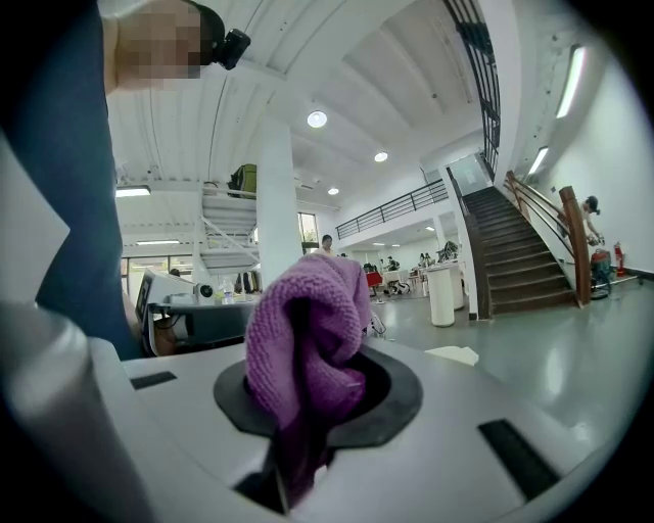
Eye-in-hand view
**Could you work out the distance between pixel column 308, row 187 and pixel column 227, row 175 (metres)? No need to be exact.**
5.3 m

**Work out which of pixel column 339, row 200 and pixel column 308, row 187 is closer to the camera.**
pixel column 308, row 187

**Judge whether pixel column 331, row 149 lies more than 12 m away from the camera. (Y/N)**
N

